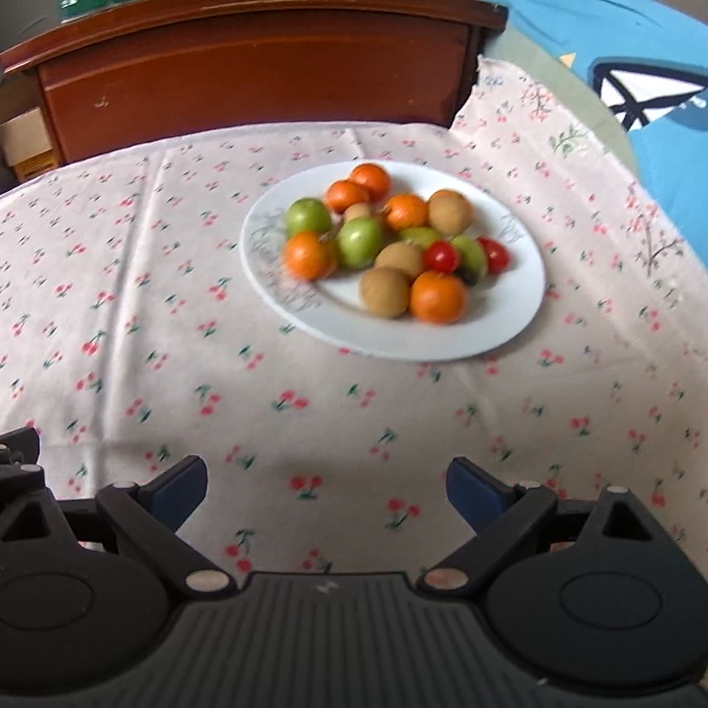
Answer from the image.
Operator: Looking at the red tomato at (441, 256), how wide is it? Reply in plain English.
Robot: The width of the red tomato at (441, 256) is 0.020 m.
Operator: Calculate the distance from the white plate at (324, 308) to the cherry-print cloth at (93, 311). Reply in plain English.
Robot: The distance of the white plate at (324, 308) from the cherry-print cloth at (93, 311) is about 0.151 m.
Operator: Depth of the cherry-print cloth at (93, 311) from the viewer? Reply in plain English.
Robot: The camera sees the cherry-print cloth at (93, 311) at a depth of 0.232 m.
